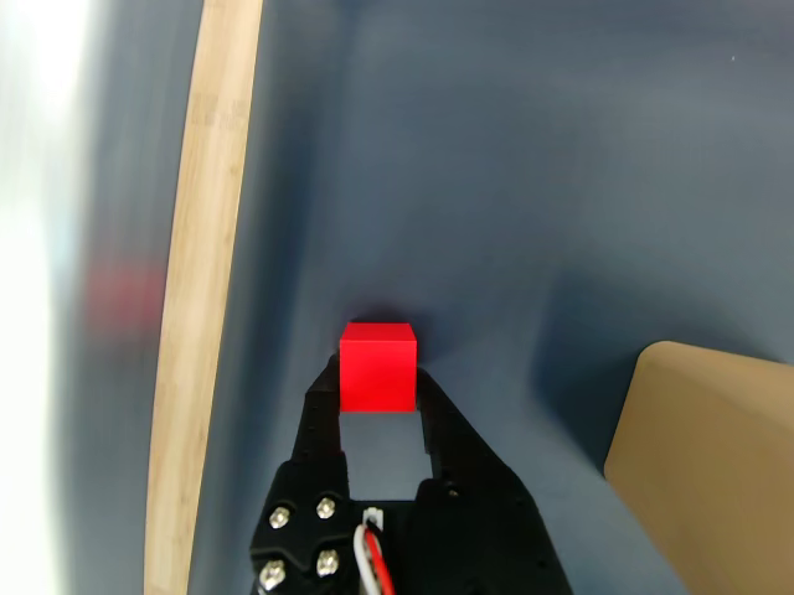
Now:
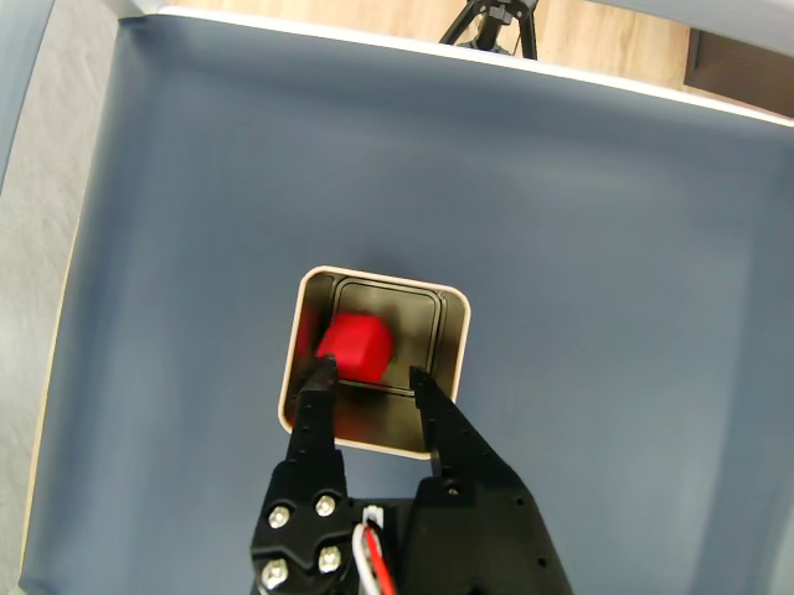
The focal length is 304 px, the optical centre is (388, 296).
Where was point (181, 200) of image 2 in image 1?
[397, 163]
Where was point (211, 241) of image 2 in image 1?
[445, 231]
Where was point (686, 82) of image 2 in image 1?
out of view
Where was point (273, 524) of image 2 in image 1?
on the gripper
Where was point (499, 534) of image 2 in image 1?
on the gripper
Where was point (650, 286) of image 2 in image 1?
out of view
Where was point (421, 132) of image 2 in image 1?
out of view
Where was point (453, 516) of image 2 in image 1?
on the gripper
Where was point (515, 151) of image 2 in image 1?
out of view
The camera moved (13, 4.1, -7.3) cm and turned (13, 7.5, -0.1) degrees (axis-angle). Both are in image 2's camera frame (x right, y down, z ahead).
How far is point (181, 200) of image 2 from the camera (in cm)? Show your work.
Same point in image 1: (397, 163)
Lens distortion: small
Corrected for the turn = (397, 163) rotated by (-13, -7.5, 0.1) degrees = (358, 239)
Shift in x = 358 - 181 = 177 px
Pixels from centre = 358 - 388 = -30 px
Depth = (focal length × move right - pixels from centre × move ahead) / shift = (304 × 13 - (-30) × (-7.3)) / 177 = (3952 - 219) / 177 = 3733 / 177 = 21.1 cm
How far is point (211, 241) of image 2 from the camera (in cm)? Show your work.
Same point in image 1: (445, 231)
Lens distortion: small
Corrected for the turn = (445, 231) rotated by (-13, -7.5, 0.1) degrees = (404, 302)
Shift in x = 404 - 211 = 193 px
Pixels from centre = 404 - 388 = 16 px
Depth = (focal length × move right - pixels from centre × move ahead) / shift = (304 × 13 - 16 × (-7.3)) / 193 = (3952 - (-116.8)) / 193 = 4068.8 / 193 = 21.1 cm
